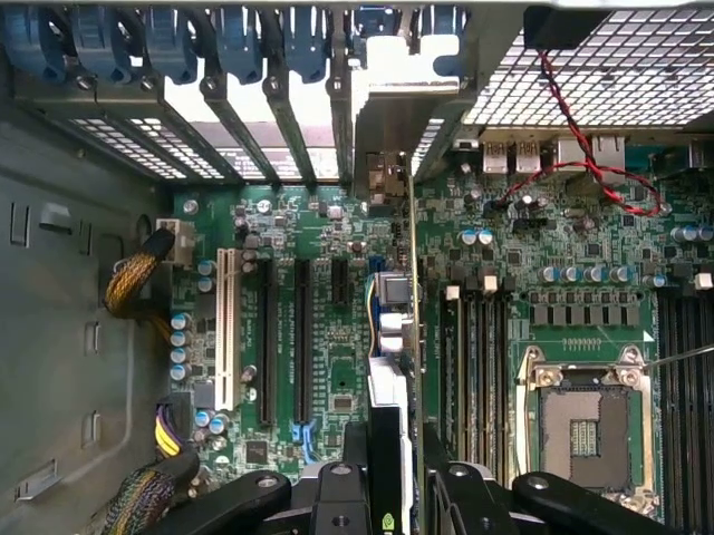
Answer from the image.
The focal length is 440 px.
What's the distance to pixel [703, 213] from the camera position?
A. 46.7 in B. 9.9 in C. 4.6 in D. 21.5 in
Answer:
B
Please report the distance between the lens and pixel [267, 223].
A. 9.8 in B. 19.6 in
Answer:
A
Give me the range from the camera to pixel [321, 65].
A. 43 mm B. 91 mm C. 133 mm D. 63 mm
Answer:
C
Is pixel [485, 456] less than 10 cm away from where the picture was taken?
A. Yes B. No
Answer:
B
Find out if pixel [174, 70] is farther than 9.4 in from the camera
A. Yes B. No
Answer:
B
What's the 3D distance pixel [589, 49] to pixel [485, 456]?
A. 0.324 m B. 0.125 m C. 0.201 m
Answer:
C
